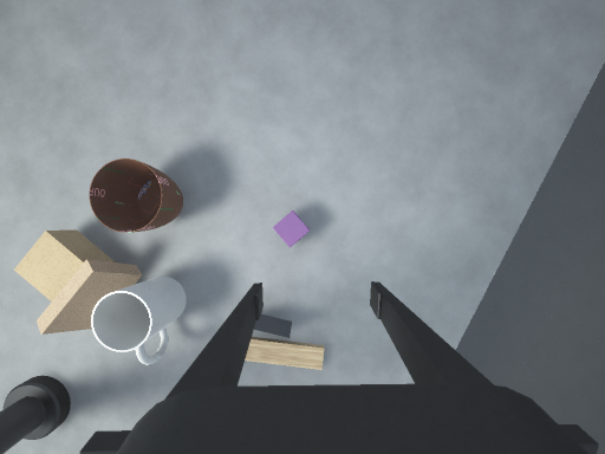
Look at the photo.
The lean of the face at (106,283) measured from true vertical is 24 deg.
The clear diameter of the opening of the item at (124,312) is 7.2 centimetres.
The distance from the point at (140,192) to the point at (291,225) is 24.8 centimetres.
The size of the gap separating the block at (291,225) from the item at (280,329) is 11.6 centimetres.
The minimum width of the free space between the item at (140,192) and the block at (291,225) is 14.1 centimetres.
